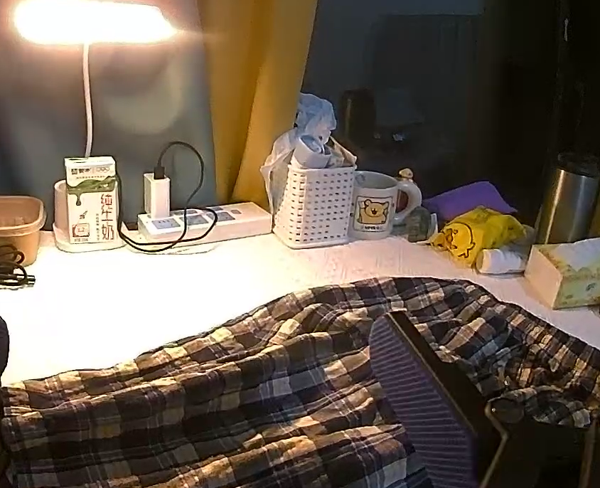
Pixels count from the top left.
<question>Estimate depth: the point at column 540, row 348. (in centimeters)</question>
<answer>38.3</answer>
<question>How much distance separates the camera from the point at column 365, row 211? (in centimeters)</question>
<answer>64.9</answer>
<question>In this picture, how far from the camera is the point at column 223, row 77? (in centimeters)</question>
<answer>56.3</answer>
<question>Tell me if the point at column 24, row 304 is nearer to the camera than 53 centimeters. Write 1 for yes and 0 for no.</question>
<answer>1</answer>
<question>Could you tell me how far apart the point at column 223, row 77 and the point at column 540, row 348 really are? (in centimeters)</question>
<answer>51.4</answer>
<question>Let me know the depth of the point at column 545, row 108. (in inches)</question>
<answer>40.2</answer>
